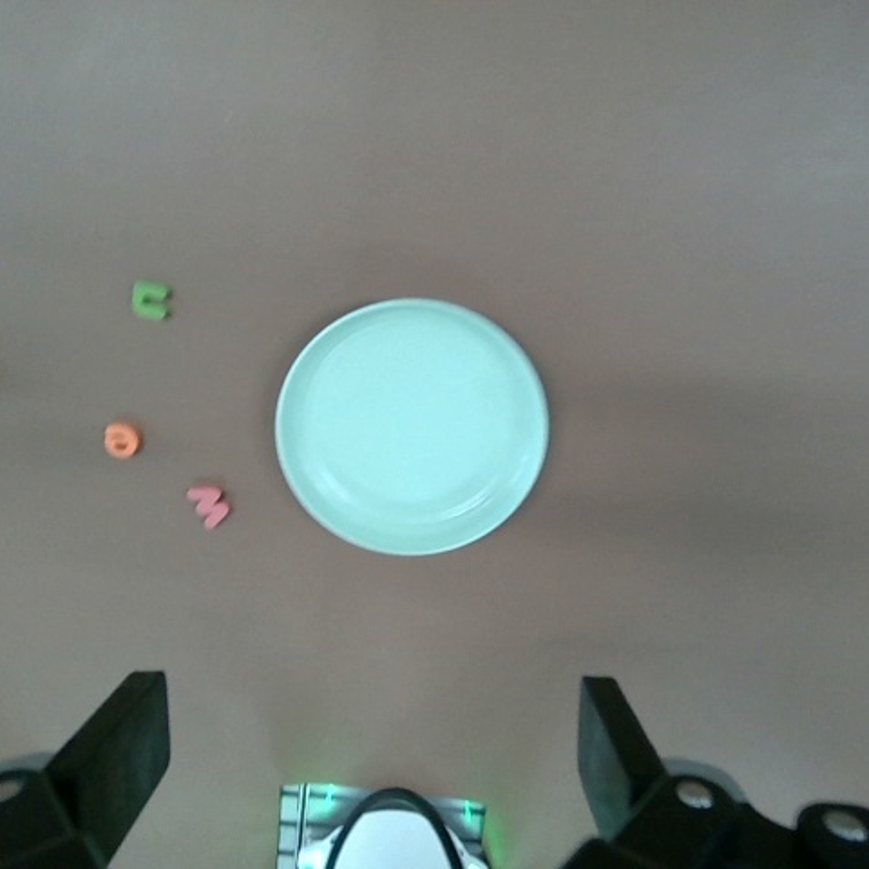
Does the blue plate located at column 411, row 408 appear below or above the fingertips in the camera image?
above
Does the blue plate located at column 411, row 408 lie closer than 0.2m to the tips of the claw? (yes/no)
no
